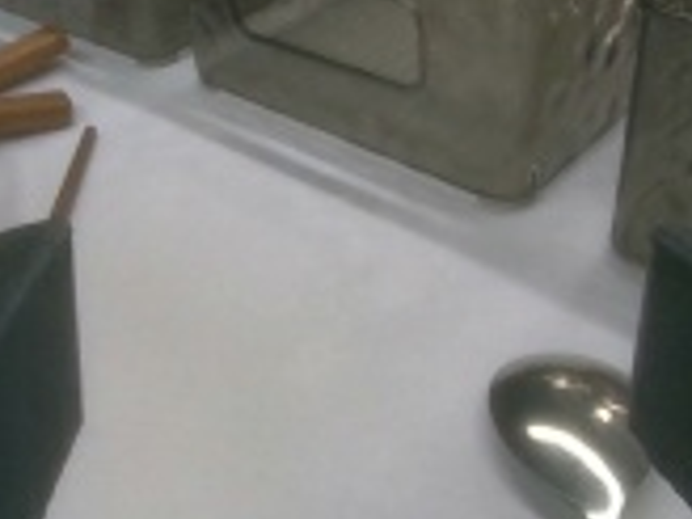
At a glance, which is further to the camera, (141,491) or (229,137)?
(229,137)

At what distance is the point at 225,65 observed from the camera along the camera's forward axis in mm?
342

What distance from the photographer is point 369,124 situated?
0.305 metres

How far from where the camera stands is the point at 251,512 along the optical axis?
0.208 m

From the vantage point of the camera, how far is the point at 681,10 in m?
0.237

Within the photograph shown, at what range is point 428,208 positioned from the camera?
0.292 m

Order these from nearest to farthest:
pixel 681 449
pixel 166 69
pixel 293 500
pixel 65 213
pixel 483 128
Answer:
pixel 681 449, pixel 293 500, pixel 483 128, pixel 65 213, pixel 166 69

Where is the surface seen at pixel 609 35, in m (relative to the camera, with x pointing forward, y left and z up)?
(0.283, -0.080, 0.068)

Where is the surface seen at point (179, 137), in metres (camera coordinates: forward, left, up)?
(0.333, 0.062, 0.045)

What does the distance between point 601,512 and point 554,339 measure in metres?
0.053

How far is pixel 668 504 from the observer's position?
0.206 metres

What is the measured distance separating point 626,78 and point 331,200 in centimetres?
10.5

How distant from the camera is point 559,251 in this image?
0.273 meters

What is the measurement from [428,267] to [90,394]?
0.333 ft

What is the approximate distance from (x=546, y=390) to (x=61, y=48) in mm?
253

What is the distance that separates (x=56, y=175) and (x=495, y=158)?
153 mm

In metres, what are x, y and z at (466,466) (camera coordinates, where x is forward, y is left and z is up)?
(0.216, -0.027, -0.047)

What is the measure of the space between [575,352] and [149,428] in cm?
11.0

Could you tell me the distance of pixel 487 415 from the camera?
0.746ft

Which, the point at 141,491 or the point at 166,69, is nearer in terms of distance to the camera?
the point at 141,491

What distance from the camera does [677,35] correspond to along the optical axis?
0.217 metres

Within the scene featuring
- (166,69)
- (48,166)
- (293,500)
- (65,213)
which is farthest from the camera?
(166,69)

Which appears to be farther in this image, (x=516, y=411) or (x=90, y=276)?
(x=90, y=276)
